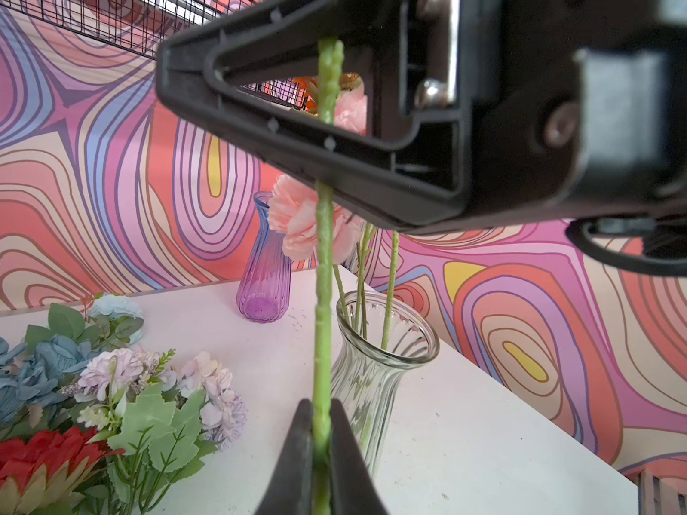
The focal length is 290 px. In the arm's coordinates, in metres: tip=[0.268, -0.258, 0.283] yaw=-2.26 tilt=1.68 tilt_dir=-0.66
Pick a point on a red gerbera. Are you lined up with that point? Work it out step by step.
Red gerbera: at (17, 477)
Where the gripper would land if lowered vertically: (317, 420)
Error right in the image ≈ -0.150 m
Error up in the image ≈ 0.054 m (measured in the arm's xy plane; from this camera angle, the point appears below the landing spot)
Image right, in the arm's axes = (cos(yaw), sin(yaw)) = (cos(-2.26), sin(-2.26)) = (-0.636, -0.772)
Image up, in the arm's axes = (-sin(yaw), cos(yaw)) = (0.772, -0.636)
Move = error right · image right + error up · image up = -0.150 · (-0.636, -0.772) + 0.054 · (0.772, -0.636) = (0.137, 0.081) m
Target = tip + move = (0.268, -0.258) + (0.137, 0.081) = (0.405, -0.177) m
Length of the move = √(0.137² + 0.081²) = 0.159 m
Lined up (within 0.02 m)? 0.159 ≥ 0.02, so no
